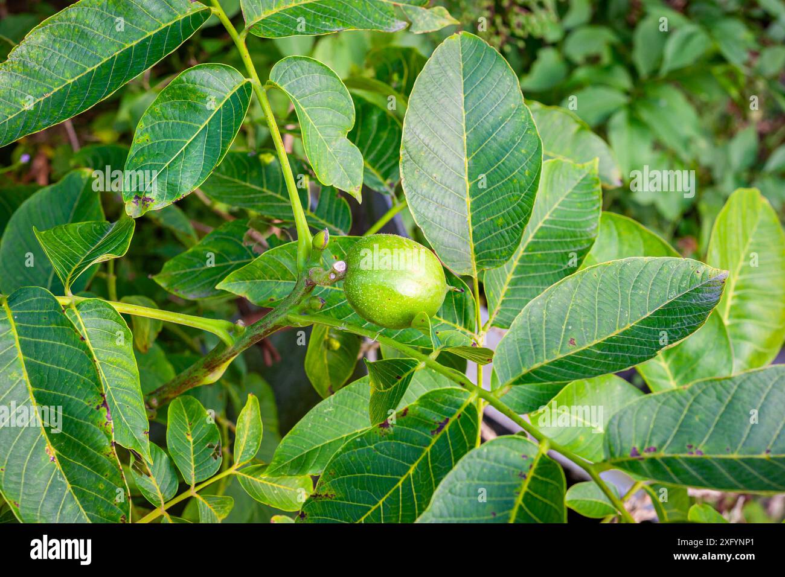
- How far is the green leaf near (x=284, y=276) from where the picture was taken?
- The camera sees the green leaf near (x=284, y=276) at a depth of 37.2 centimeters.
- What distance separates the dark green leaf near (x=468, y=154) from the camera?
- Looking through the camera, the dark green leaf near (x=468, y=154) is about 33.0 centimeters away.
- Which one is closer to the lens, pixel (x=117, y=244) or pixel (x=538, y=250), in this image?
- Out of pixel (x=117, y=244) and pixel (x=538, y=250), closest to the camera is pixel (x=117, y=244).
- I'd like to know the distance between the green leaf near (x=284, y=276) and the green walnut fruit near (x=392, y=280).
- distance from the green leaf near (x=284, y=276) to the green walnut fruit near (x=392, y=280) is roughly 8.8 centimeters
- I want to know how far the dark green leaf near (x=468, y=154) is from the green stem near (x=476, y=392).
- Straight-line distance, the dark green leaf near (x=468, y=154) to the green stem near (x=476, y=392): 9.9 centimeters.
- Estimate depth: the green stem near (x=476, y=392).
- The green stem near (x=476, y=392) sits 31.9 centimeters from the camera.
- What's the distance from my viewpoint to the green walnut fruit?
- Seen from the camera, the green walnut fruit lies at a depth of 30.0 centimeters.
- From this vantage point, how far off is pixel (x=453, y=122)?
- Pixel (x=453, y=122) is at a depth of 32.7 centimeters.
